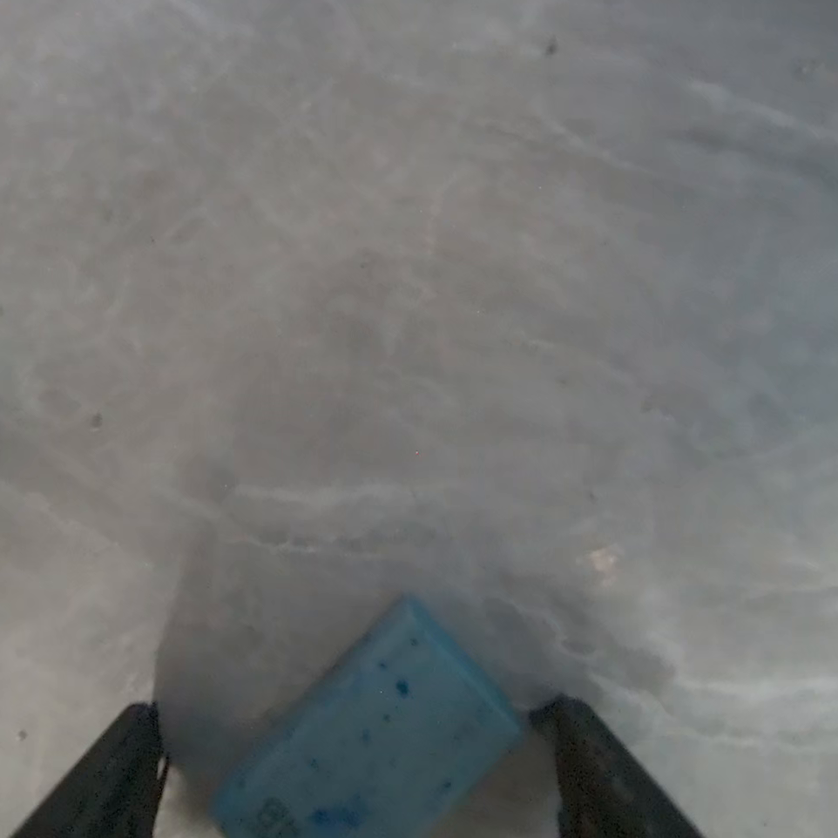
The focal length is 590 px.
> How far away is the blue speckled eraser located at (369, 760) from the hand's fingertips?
6mm
